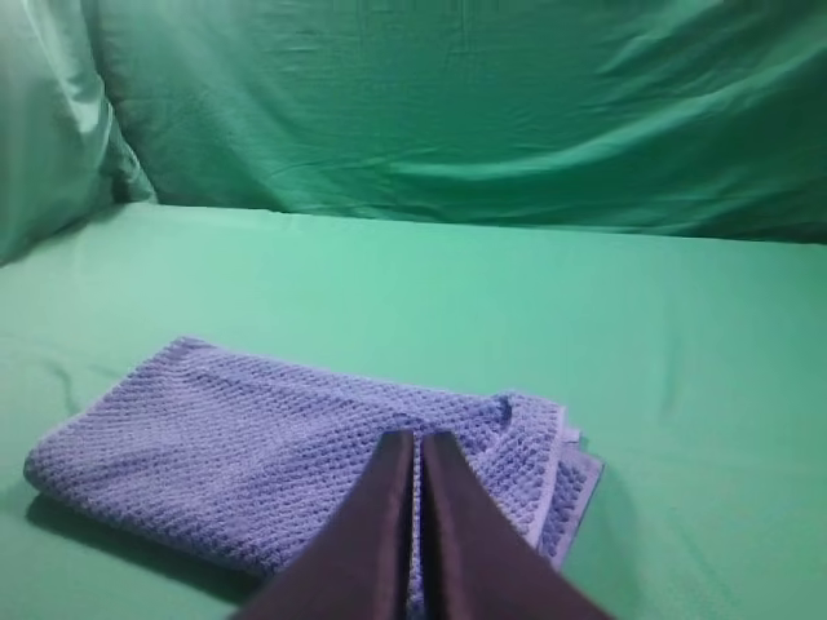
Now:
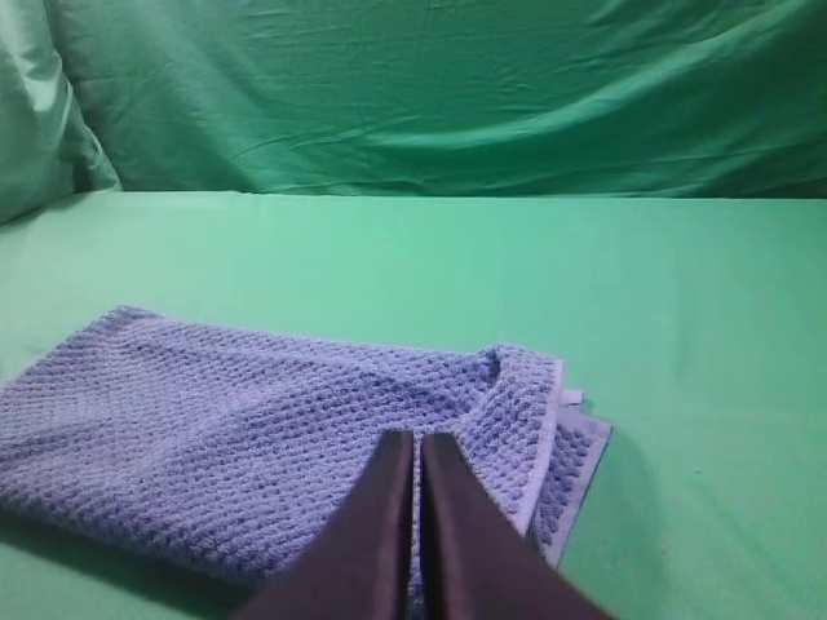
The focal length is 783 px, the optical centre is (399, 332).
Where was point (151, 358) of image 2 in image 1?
[210, 387]
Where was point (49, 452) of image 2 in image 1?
[133, 474]
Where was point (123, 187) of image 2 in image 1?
[159, 200]
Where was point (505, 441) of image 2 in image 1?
[515, 481]
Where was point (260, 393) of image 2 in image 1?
[308, 426]
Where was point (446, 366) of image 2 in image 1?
[466, 408]
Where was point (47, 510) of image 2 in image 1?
[137, 525]
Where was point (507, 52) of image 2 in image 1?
[521, 96]
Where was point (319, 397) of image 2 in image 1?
[359, 433]
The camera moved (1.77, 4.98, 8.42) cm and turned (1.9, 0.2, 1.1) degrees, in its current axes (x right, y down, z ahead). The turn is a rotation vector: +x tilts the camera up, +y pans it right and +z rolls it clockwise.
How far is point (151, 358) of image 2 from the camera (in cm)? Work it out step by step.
In image 1: (210, 387)
Lens distortion: small
Without the rotation = (210, 387) rotated by (-1.9, -0.2, -1.1) degrees = (208, 417)
Shift in y = 417 - 358 = 59 px
Pixels from centre = 417 - 332 = 85 px
Depth = (focal length * move down - pixels from centre * move ahead) / shift = (783 * 4.98 - 85 * 8.42) / 59 = (3899.34 - 715.7) / 59 = 3183.64 / 59 = 54.0 cm
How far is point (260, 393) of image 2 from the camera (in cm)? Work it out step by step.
In image 1: (308, 426)
Lens distortion: small
Without the rotation = (308, 426) rotated by (-1.9, -0.2, -1.1) degrees = (307, 454)
Shift in y = 454 - 393 = 61 px
Pixels from centre = 454 - 332 = 122 px
Depth = (focal length * move down - pixels from centre * move ahead) / shift = (783 * 4.98 - 122 * 8.42) / 61 = (3899.34 - 1027.24) / 61 = 2872.1 / 61 = 47.1 cm
